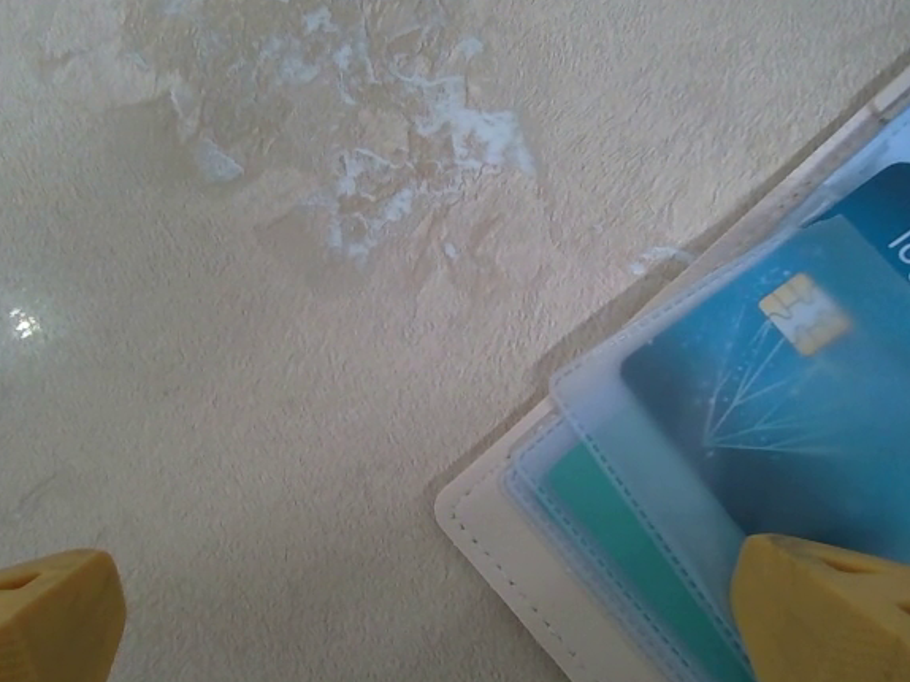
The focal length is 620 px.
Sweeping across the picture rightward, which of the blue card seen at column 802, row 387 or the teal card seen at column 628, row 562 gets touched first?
The teal card
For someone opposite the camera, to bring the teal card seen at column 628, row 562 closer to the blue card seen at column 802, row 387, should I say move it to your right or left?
Left
